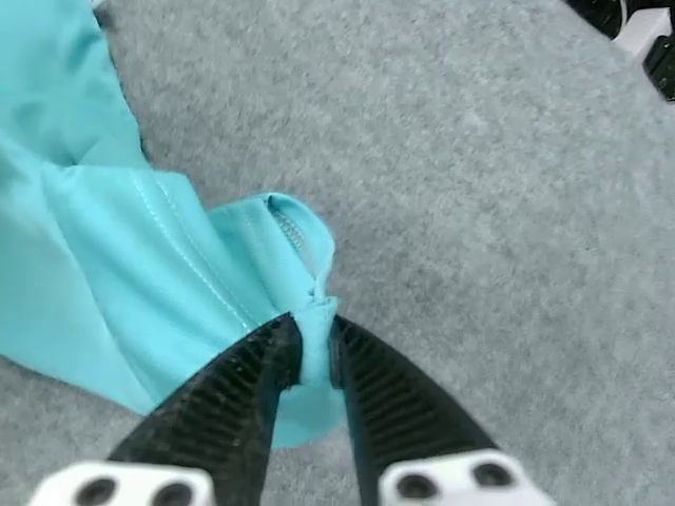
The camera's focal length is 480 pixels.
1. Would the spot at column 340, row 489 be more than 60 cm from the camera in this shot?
no
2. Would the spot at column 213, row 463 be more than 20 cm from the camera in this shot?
no
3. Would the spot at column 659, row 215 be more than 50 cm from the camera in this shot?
no
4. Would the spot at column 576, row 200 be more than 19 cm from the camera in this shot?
yes
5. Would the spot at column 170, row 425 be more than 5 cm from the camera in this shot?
yes
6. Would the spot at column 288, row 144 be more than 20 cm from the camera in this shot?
yes
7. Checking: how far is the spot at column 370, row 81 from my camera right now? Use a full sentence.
The depth of the spot at column 370, row 81 is 28.8 cm.
